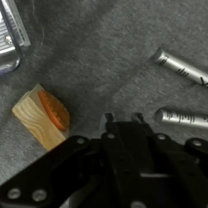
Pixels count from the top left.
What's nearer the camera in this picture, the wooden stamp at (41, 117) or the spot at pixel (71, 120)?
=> The wooden stamp at (41, 117) is closer to the camera.
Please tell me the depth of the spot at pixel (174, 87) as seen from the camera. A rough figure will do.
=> Depth: 9 inches.
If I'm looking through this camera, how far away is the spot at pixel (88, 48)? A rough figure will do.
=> It's about 8 inches away.
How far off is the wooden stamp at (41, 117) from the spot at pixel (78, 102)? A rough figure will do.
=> Around 2 inches.
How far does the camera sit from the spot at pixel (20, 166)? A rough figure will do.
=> It's roughly 10 inches from the lens.
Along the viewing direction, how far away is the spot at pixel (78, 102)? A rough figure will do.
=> About 9 inches from the camera.
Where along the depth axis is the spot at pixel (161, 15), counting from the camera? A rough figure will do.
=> Around 8 inches.
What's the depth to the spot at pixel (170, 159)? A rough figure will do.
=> I'd say 4 inches.
